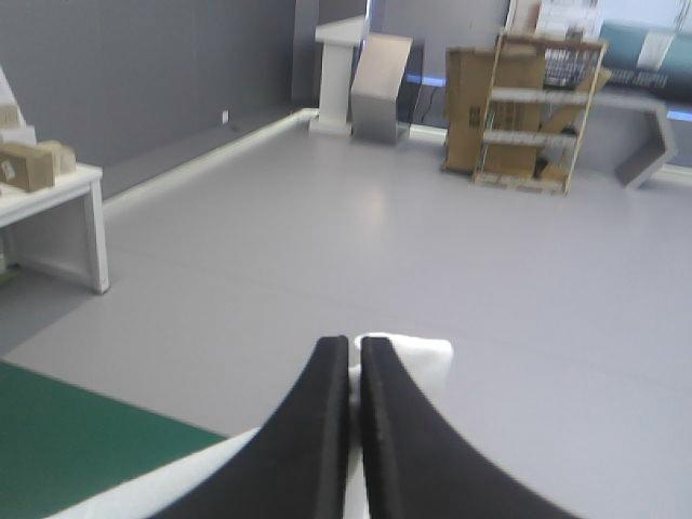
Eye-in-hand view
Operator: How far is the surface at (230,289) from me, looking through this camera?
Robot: 2.63 m
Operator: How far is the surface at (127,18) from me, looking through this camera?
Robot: 3.37 m
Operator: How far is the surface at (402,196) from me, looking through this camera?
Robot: 4.12 m
